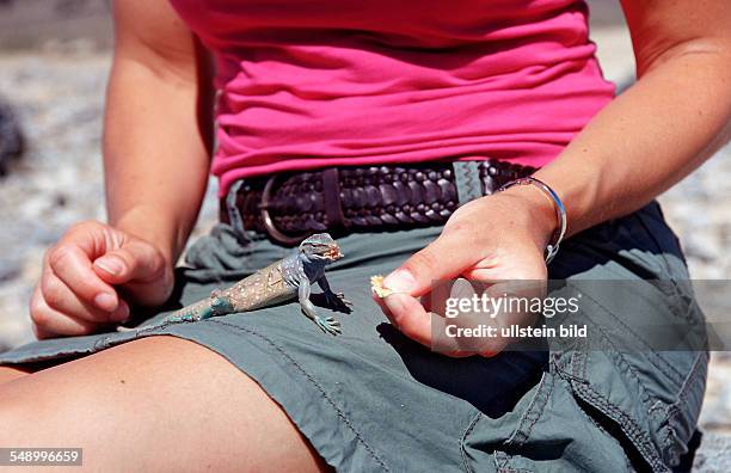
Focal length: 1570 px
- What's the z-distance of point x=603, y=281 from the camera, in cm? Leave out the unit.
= 130.6
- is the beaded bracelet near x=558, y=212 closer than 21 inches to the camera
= No
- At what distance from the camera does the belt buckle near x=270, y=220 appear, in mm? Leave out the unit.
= 1366
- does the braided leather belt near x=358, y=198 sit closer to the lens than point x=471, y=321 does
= No
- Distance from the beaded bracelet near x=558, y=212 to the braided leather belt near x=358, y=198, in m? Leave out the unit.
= 0.185
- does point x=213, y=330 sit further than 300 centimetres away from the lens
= No
